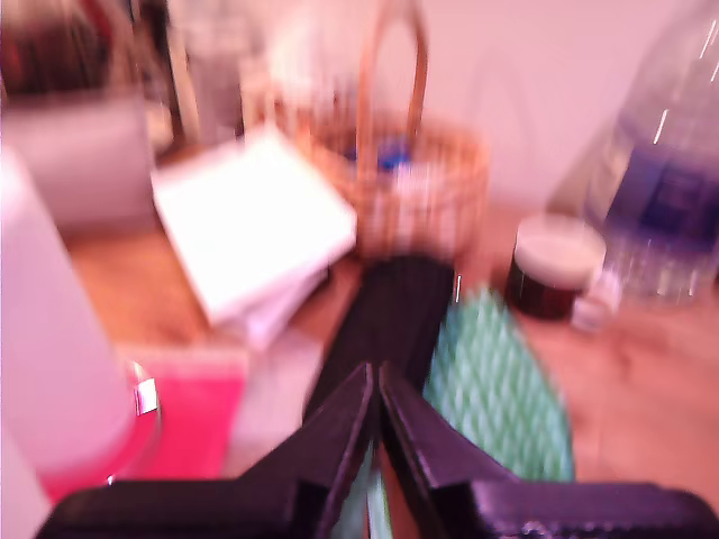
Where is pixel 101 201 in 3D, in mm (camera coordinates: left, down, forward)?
(292, -78, 563)

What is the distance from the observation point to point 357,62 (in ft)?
2.25

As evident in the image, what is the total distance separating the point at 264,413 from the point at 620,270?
0.39 meters

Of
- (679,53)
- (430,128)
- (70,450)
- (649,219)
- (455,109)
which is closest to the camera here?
(70,450)

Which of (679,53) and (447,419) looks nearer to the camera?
(447,419)

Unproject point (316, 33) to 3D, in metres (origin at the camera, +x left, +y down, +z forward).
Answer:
(0.064, -0.300, 0.640)

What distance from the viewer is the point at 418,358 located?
0.40 m

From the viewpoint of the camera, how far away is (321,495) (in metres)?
0.07

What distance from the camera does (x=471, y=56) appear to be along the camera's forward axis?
2.032ft

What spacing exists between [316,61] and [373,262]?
0.30 meters

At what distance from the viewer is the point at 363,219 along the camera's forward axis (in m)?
0.51

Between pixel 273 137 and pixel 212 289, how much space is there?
22.1 centimetres

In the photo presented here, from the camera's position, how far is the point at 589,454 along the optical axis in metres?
0.41

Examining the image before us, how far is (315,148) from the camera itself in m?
0.53

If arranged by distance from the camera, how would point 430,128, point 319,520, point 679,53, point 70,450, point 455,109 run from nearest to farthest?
point 319,520, point 70,450, point 679,53, point 430,128, point 455,109

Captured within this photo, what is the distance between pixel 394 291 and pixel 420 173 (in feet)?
0.76

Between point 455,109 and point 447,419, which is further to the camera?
point 455,109

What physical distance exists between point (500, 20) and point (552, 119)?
131 mm

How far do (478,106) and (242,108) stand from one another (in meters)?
0.33

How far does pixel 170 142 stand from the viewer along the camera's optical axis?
0.74 meters

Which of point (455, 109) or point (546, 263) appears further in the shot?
point (455, 109)

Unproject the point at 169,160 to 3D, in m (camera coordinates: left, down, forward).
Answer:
(0.274, -0.155, 0.706)

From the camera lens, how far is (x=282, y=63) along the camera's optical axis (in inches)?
26.14
